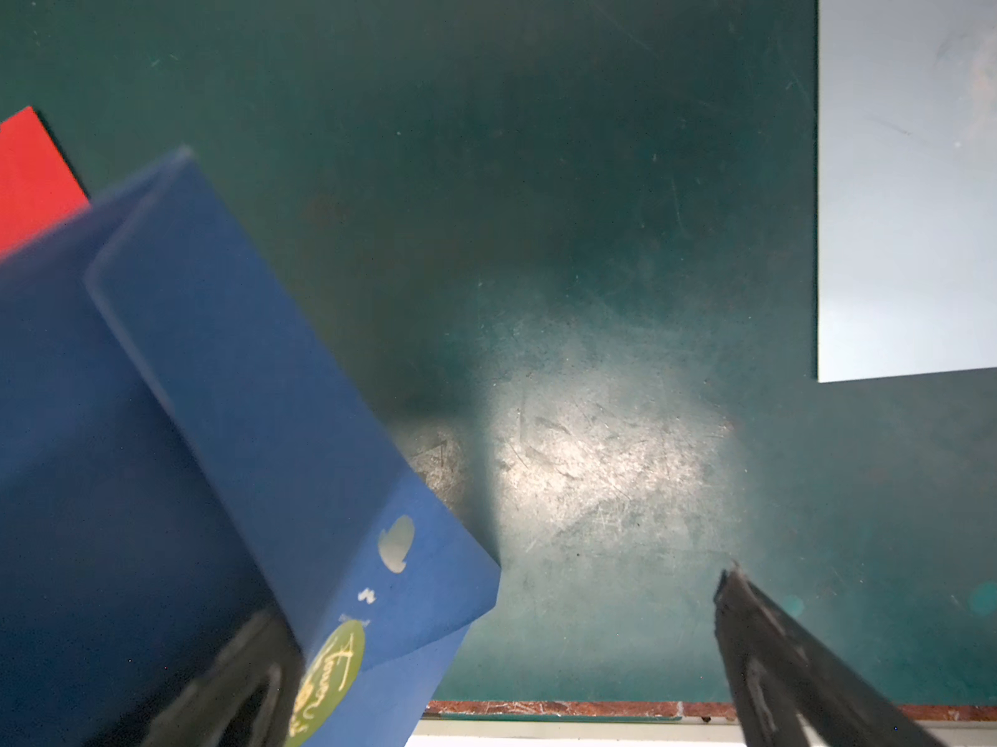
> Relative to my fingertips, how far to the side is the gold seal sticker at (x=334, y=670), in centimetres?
left 4.3 centimetres
